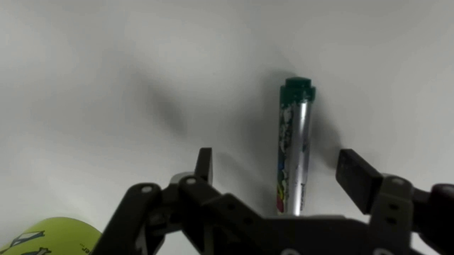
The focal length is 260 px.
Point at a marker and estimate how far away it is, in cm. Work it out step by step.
Pixel: (297, 96)
Edges: (278, 145), (309, 147)
Apparent size = sqrt((309 - 278)^2 + (147 - 145)^2) = 31 px
True size: about 1.8 cm
Distance from the camera = focal length * true size / apparent size = 260 * 1.8 / 31 = 15.1 cm
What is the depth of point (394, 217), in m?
0.087
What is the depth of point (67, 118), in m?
0.179
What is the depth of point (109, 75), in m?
0.169
